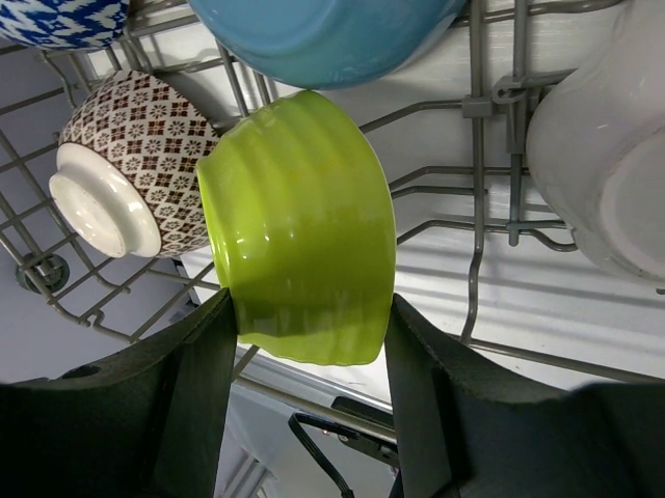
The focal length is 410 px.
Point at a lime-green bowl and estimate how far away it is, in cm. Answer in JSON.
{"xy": [296, 196], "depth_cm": 12.1}
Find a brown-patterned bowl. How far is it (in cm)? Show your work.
Pixel: (123, 186)
Opposite edges: (124, 254), (142, 73)
Span in the image = √((142 - 124)² + (254 - 73)²) = 182 px
Real span ≈ 9.8 cm
Distance from the camera = focal length × real span / span in the image = 410 × 9.8 / 182 = 22.1 cm
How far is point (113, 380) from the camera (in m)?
0.069
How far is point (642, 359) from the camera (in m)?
0.193
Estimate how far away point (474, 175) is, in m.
0.174
